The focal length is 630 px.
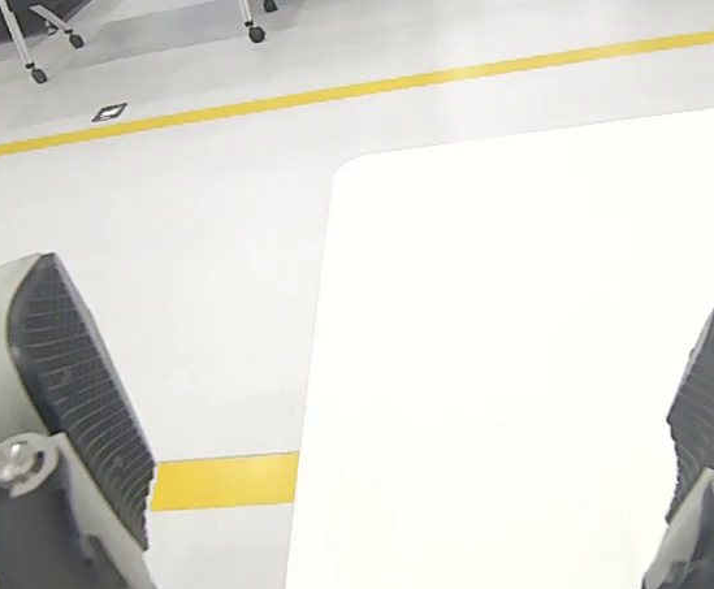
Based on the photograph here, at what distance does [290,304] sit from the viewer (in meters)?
1.483

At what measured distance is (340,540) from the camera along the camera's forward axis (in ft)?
0.986

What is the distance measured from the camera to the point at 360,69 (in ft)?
7.492

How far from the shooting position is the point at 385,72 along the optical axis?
223.1 centimetres

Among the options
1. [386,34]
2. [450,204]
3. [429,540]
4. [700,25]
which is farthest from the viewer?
[386,34]

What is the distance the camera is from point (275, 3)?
9.715 feet

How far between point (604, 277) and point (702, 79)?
1784 mm

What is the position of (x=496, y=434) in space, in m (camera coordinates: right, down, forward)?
(0.072, 0.073, 0.319)

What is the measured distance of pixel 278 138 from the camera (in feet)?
6.717

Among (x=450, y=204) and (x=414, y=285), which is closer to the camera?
(x=414, y=285)

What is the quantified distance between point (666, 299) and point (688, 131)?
0.175 m

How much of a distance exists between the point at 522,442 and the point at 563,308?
0.092m

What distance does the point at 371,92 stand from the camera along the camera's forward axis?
2.138 m

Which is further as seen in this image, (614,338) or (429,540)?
(614,338)

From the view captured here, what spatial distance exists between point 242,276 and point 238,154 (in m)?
0.600

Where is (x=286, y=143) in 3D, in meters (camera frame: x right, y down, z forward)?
(-0.225, -0.486, 2.015)

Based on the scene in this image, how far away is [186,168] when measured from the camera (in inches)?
79.60

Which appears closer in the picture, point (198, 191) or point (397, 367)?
point (397, 367)

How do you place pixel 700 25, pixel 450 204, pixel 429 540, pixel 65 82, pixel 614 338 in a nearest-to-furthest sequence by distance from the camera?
pixel 429 540 → pixel 614 338 → pixel 450 204 → pixel 700 25 → pixel 65 82

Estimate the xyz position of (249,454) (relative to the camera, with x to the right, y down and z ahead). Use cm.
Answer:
(-20.6, 30.6, 121.1)

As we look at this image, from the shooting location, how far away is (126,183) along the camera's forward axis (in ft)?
6.694

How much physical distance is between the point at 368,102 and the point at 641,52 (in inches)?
36.21

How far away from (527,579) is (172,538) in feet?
3.242
